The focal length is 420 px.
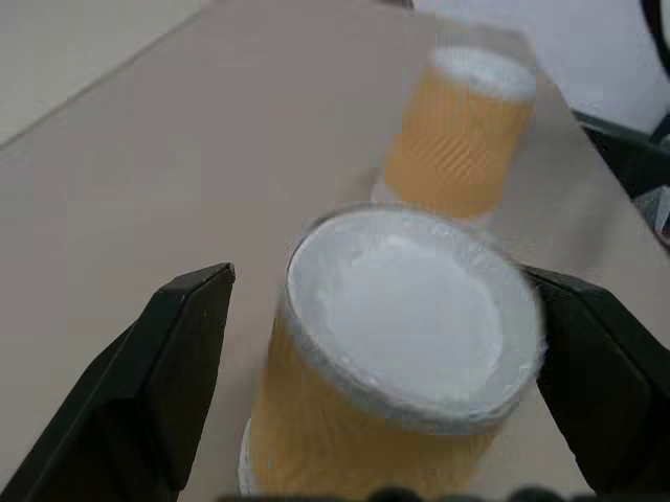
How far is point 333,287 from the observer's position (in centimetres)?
7.5

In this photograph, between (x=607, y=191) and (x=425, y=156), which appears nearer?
(x=425, y=156)

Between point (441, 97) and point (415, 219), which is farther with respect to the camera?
point (441, 97)

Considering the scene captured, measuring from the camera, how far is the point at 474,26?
1.778 ft

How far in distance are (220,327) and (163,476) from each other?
1.24 inches

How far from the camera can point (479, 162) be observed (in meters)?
0.188

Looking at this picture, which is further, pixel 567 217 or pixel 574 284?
pixel 567 217

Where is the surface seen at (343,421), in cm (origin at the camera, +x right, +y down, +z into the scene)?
(0.1, 2.9, 6.9)

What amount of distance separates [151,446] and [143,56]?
1.102ft

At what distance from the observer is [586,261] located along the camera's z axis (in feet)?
0.716

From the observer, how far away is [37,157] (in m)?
0.214

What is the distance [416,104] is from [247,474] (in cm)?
16.2

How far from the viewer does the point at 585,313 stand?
2.85 inches

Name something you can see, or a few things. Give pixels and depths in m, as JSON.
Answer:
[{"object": "cup", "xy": [403, 357], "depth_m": 0.067}]

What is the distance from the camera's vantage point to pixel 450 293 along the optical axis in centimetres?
7.8

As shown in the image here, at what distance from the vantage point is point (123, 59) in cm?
31.0

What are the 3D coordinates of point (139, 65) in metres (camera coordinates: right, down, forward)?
(-0.146, -0.141, 0.306)

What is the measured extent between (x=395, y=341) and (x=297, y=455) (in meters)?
0.034
